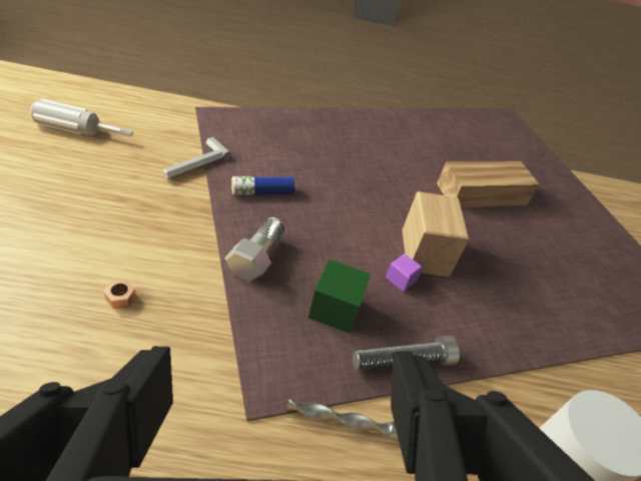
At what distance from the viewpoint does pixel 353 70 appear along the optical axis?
8.402ft

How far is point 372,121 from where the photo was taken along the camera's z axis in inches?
20.32

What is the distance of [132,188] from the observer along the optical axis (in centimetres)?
39.0

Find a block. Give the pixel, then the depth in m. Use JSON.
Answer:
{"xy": [404, 272], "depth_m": 0.348}

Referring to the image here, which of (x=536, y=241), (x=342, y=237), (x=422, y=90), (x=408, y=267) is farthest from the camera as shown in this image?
(x=422, y=90)

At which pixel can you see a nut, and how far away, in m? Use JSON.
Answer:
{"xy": [118, 288], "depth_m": 0.318}

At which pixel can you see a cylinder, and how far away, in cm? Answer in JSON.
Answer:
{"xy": [599, 435], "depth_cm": 25.3}

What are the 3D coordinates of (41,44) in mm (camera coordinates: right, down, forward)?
(-1262, -886, 2242)

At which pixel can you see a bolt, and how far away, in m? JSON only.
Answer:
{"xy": [254, 252], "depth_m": 0.327}

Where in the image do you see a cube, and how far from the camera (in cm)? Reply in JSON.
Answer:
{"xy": [339, 296], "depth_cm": 30.7}

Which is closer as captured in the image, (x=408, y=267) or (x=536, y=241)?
(x=408, y=267)

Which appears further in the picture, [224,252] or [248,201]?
[248,201]

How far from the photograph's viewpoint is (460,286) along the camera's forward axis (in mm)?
370

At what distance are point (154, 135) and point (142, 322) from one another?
0.201 m

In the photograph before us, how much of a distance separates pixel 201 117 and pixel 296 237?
0.575ft

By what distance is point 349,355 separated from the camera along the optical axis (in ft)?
1.025

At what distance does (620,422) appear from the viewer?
0.260 metres

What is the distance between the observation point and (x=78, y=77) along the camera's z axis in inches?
19.25

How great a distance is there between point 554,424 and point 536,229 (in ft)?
0.675

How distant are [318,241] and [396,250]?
6.1 centimetres

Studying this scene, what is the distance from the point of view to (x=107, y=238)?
1.149 ft

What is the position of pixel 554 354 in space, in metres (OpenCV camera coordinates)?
(0.160, 0.078, 0.340)
